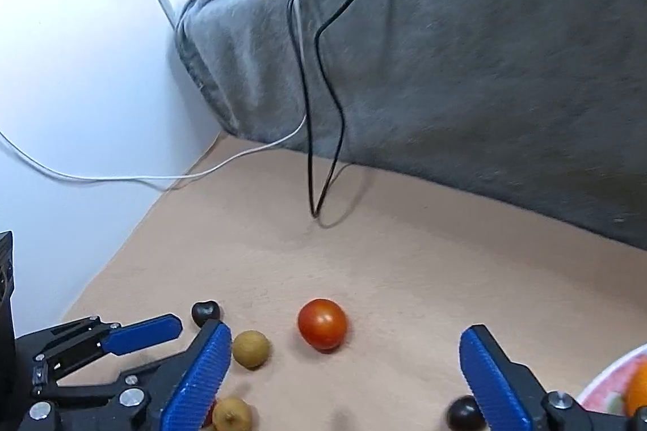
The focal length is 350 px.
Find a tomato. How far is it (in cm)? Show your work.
Pixel: (321, 324)
Opposite edges: (304, 305), (343, 344)
Span in the image = sqrt((343 - 304)^2 + (344 - 305)^2) = 55 px
Real span ≈ 3.4 cm
Depth = focal length * real span / span in the image = 350 * 3.4 / 55 = 21.6 cm
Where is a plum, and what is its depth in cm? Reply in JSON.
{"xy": [465, 417], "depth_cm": 14.9}
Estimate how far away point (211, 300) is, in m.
0.263
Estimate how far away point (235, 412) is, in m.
0.184
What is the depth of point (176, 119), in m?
0.398
